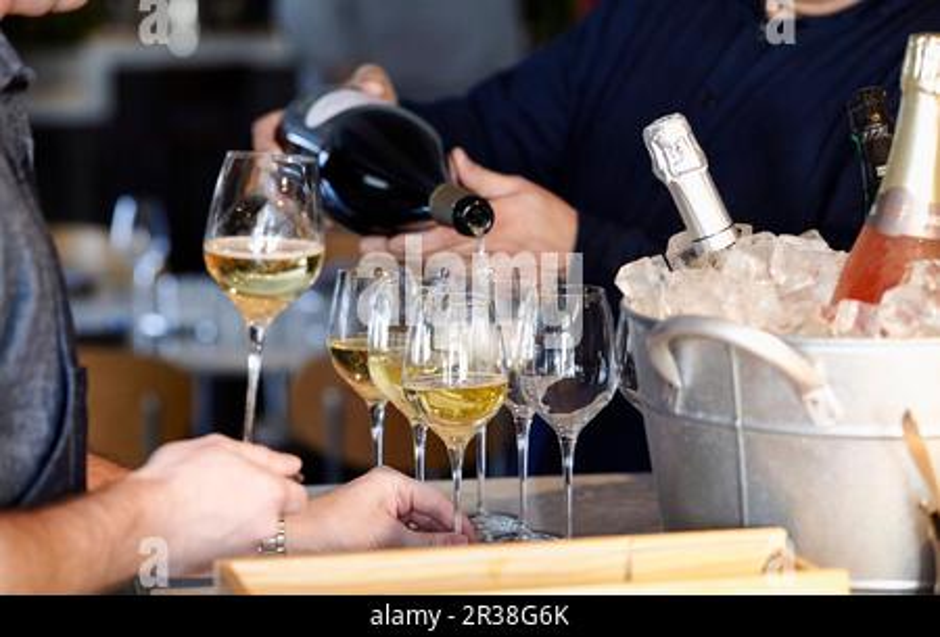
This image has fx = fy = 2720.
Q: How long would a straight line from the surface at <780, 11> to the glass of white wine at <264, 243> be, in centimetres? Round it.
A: 67
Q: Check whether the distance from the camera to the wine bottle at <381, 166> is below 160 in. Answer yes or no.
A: Yes
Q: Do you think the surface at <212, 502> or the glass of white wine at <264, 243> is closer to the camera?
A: surface at <212, 502>
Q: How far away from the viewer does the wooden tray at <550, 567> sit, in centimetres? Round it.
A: 155
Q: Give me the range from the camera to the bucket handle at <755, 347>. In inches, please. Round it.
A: 62
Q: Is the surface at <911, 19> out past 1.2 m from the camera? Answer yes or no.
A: Yes
